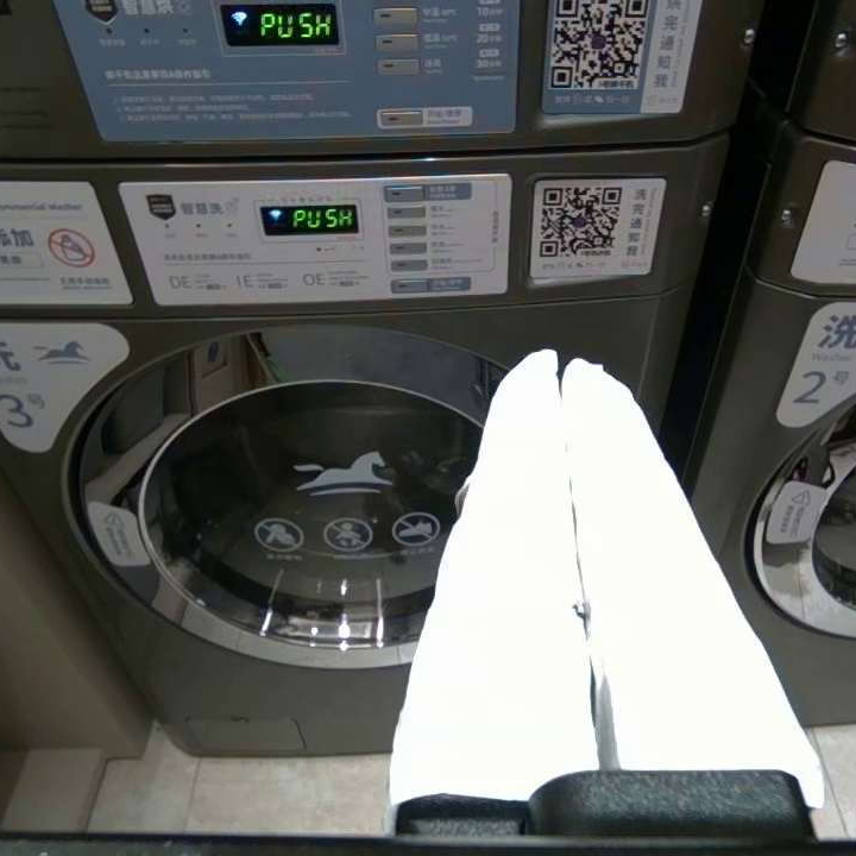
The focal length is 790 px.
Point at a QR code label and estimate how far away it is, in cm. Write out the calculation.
Pixel: (596, 212)
Opposite edges: (535, 229), (656, 227)
Size in the image = √((656 - 535)² + (229 - 227)²) = 121 px
Actual size ≈ 9.7 cm
Distance = focal length · actual size / size in the image = 790 · 9.7 / 121 = 63.3 cm
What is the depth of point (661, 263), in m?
0.65
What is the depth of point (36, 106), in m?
0.50
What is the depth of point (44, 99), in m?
0.50
